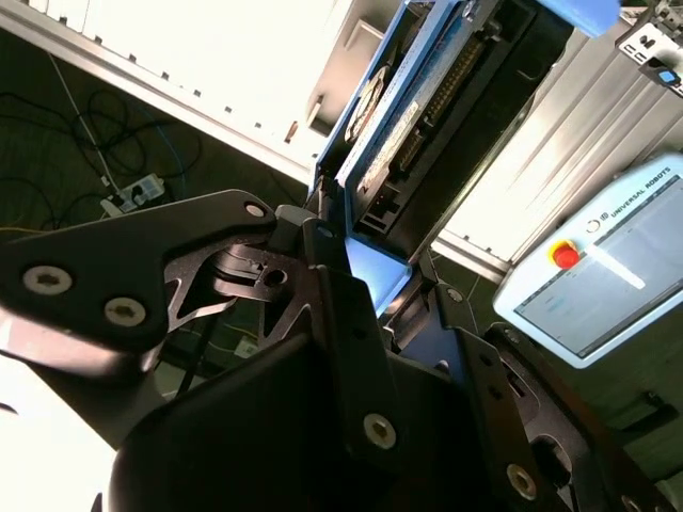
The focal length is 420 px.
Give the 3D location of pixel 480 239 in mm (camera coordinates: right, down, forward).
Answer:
(198, -20, 594)

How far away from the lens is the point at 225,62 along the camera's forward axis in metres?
0.484

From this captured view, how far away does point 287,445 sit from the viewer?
0.208 feet

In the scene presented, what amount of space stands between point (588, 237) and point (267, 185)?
3.541ft

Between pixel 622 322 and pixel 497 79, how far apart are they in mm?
653

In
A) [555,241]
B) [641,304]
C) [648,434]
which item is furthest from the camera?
[648,434]

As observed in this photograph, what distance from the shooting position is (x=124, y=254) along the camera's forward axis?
0.076 metres

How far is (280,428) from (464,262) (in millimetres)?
580

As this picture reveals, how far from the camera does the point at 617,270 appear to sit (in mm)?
579

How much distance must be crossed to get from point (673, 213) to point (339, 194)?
1.894 feet

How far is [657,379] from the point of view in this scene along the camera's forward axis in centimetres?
181.8

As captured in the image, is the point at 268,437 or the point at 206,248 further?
the point at 206,248

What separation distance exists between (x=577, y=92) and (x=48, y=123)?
149.3 cm

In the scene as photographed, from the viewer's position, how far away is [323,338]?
0.080 m

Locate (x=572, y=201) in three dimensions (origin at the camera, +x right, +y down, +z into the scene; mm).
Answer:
(312, -71, 562)

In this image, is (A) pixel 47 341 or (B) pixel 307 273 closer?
(A) pixel 47 341

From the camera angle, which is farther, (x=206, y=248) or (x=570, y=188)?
(x=570, y=188)

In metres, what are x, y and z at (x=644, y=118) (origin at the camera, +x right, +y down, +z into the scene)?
(0.370, -0.164, 0.508)

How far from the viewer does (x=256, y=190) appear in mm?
1447

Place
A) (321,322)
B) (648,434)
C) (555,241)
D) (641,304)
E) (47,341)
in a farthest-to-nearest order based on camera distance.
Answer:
1. (648,434)
2. (641,304)
3. (555,241)
4. (321,322)
5. (47,341)

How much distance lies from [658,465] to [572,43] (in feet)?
8.153

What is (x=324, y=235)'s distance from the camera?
0.115 meters

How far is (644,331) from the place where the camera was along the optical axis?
168.9 centimetres
